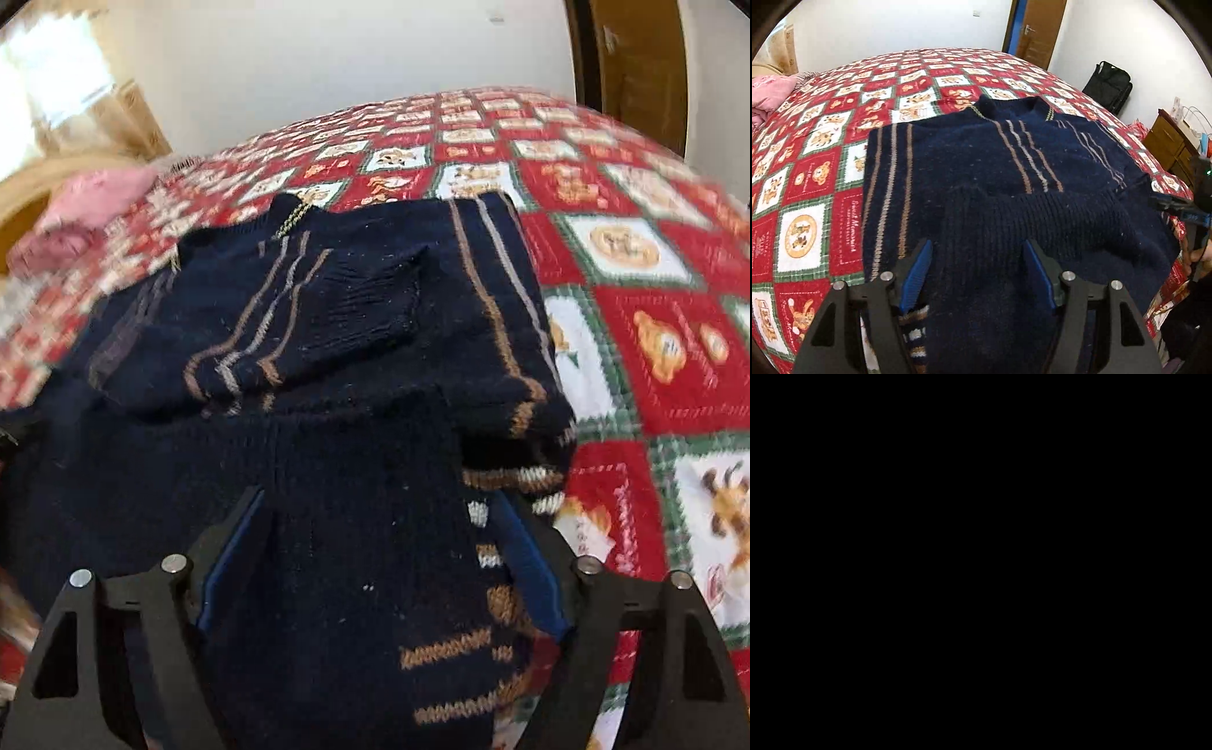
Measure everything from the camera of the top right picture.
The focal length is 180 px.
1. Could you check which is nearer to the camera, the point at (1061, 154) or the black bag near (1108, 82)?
the point at (1061, 154)
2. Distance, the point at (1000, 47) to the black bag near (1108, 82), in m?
1.441 m
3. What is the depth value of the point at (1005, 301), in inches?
3.9 in
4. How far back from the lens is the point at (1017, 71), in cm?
56.7 cm
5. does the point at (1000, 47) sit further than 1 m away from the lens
yes
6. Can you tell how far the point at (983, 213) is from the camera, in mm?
123 mm
